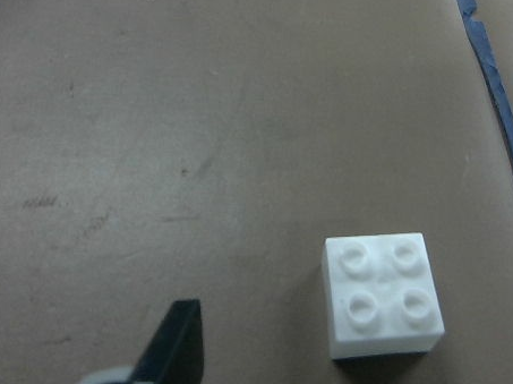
The depth at the block located at (384, 297) is 15 centimeters.
